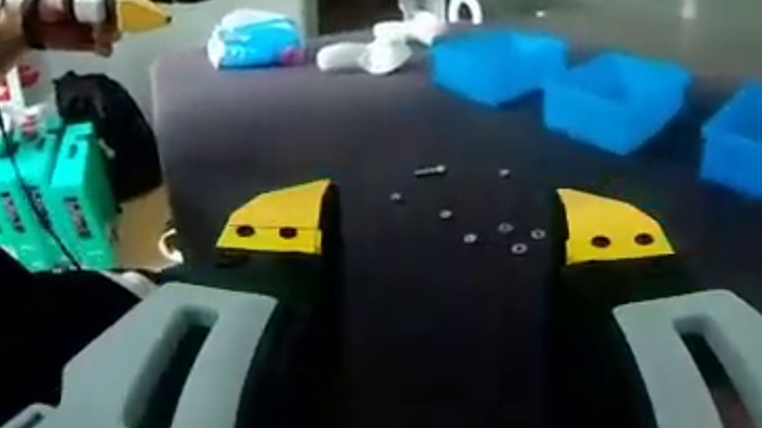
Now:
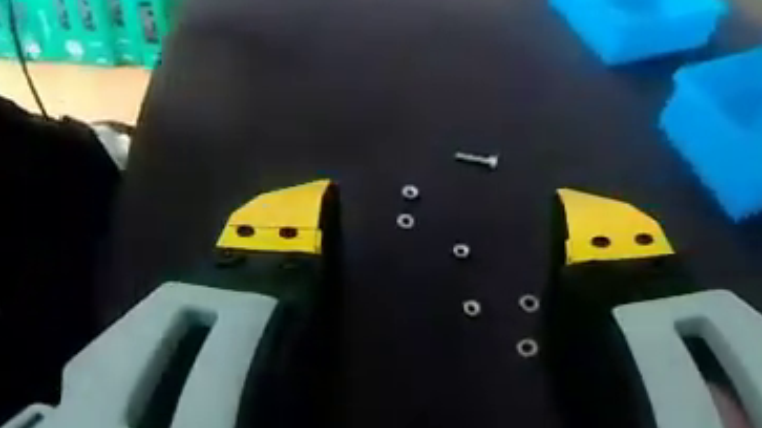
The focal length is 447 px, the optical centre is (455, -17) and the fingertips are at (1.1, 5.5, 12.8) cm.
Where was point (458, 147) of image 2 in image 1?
[414, 168]
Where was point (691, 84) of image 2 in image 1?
[555, 84]
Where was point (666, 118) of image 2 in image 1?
[550, 116]
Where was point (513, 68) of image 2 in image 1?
[428, 124]
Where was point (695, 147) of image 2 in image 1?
[578, 124]
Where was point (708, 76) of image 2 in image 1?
[568, 79]
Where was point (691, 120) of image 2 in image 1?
[566, 106]
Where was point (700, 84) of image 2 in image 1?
[564, 86]
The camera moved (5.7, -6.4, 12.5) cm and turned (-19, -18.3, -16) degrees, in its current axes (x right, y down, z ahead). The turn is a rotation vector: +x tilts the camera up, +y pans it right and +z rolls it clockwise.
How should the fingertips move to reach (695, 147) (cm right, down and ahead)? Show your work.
In image 1: (578, 124)
Lens distortion: too large to triangulate
Estimated depth ≈ 26.8 cm
Right of the camera ≈ 17.0 cm
Down from the camera ≈ 11.7 cm
Offset = (right, down, depth) - fingertips = (17.0, 11.7, 26.8) - (1.1, 5.5, 12.8) = (15.9, 6.2, 14.0) cm
Would the fingertips close on that exact spot? no
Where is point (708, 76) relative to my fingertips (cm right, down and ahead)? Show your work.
In image 1: (568, 79)
Lens distortion: too large to triangulate
Estimated depth ≈ 30.1 cm
Right of the camera ≈ 19.6 cm
Down from the camera ≈ 7.2 cm
Offset = (right, down, depth) - fingertips = (19.6, 7.2, 30.1) - (1.1, 5.5, 12.8) = (18.5, 1.7, 17.3) cm
Would the fingertips close on that exact spot? no
